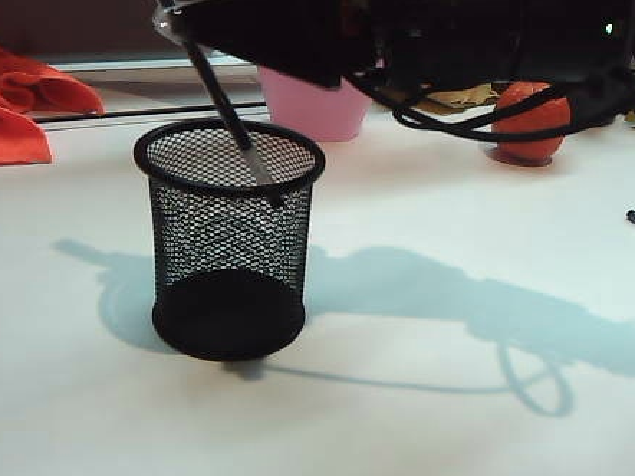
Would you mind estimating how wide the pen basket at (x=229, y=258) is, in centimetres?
approx. 8 centimetres

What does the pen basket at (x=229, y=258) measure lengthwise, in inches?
approx. 5 inches

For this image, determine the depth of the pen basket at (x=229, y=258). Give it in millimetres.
approx. 311 millimetres

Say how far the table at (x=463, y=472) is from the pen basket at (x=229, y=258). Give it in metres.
approx. 0.15 metres

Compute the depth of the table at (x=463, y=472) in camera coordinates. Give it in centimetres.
approx. 29 centimetres

